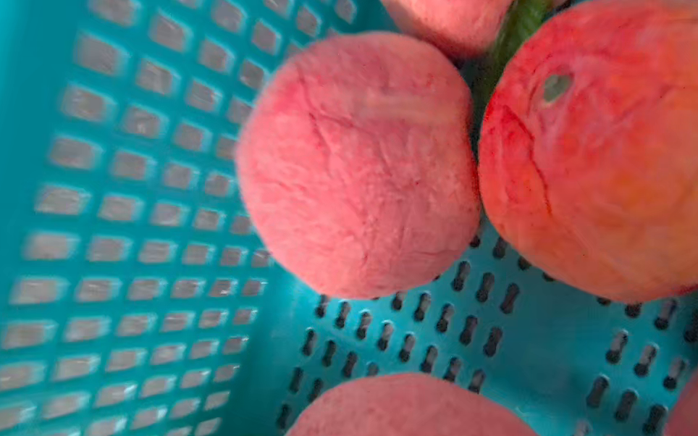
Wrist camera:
Operator: Give the depth of the teal basket located at (57,283) relative to the camera. Use mm. No need to be exact.
Robot: 125
Operator: Estimate the distance between the camera and the surface at (389,81). Use mm. No need to be exact.
Robot: 118
Operator: How far back from the lens is the surface at (528,279)? Use mm. No need to be exact.
Robot: 158
Operator: I'd like the distance from the camera to the surface at (98,289). Use mm. No need to be exact.
Robot: 133
